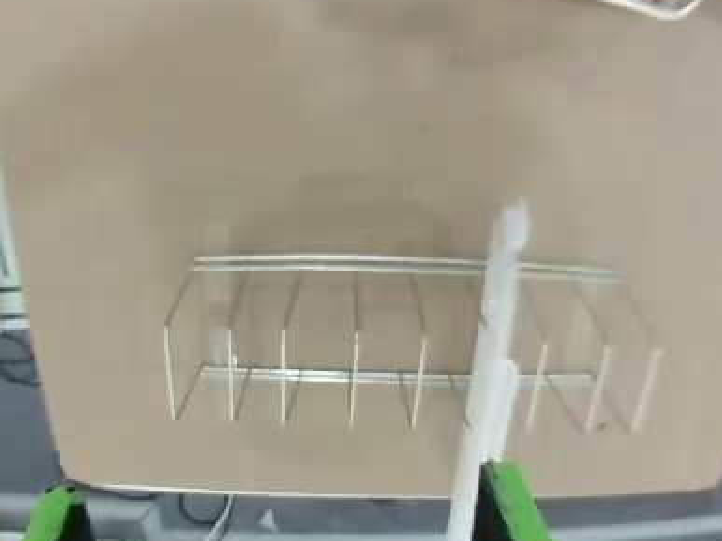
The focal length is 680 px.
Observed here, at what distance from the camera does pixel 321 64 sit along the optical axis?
42.6cm

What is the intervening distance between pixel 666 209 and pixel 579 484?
9.19 inches

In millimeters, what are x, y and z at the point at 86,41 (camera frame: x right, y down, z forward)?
(-182, -159, 418)

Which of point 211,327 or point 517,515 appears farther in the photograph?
point 211,327

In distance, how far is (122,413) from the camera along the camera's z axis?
51.0 centimetres

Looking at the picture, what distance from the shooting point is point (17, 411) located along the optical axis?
1.629 m

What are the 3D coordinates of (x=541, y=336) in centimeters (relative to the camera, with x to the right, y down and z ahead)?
(13.2, 4.6, 48.1)

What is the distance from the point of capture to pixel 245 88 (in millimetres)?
431

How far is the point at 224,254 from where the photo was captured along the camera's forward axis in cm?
46.7

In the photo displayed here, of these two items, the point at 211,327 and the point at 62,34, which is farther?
the point at 211,327

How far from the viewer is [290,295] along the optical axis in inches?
18.66

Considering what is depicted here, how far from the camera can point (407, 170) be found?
446mm

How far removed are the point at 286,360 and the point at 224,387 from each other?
54mm

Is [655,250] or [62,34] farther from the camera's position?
[655,250]

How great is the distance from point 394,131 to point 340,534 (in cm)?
161.8

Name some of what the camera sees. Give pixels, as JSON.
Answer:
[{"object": "wire rack", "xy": [392, 340]}]

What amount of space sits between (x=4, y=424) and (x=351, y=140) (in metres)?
1.622

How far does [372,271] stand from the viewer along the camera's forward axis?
468 mm
